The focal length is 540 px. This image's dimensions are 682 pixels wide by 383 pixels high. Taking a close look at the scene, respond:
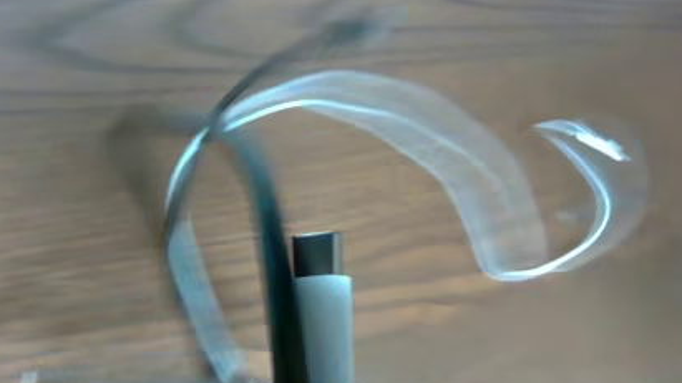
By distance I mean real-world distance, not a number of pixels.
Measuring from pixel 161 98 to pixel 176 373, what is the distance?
0.182m

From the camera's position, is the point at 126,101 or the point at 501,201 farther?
the point at 501,201

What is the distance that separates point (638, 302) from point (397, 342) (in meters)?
0.216

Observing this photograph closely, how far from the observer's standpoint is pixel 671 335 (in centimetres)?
44.3

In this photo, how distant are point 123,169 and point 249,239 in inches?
3.63

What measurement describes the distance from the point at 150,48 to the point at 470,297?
28.7 cm

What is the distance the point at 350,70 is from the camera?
424 mm

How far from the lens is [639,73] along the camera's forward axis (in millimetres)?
535

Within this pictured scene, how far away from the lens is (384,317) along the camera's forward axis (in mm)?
364

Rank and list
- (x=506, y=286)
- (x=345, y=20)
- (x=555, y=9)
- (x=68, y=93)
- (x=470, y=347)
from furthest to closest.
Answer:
(x=555, y=9) > (x=345, y=20) > (x=506, y=286) > (x=470, y=347) > (x=68, y=93)

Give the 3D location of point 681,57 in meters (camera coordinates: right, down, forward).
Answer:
(0.337, -0.133, 0.565)

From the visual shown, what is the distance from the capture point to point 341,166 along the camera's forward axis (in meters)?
0.392

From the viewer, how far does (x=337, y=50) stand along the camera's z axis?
0.426 metres

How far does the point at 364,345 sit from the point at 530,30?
328 mm

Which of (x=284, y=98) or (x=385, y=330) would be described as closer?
(x=385, y=330)

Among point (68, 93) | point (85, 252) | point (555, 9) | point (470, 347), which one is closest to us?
point (85, 252)

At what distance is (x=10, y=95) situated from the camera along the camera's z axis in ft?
1.081

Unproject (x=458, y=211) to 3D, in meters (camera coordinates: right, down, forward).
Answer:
(0.088, 0.016, 0.414)

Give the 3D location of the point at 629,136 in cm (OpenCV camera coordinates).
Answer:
(25.8, -4.8, 50.2)

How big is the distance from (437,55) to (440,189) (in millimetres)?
119

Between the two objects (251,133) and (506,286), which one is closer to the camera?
(251,133)

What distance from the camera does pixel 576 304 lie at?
0.422 m

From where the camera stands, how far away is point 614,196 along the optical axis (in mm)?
472
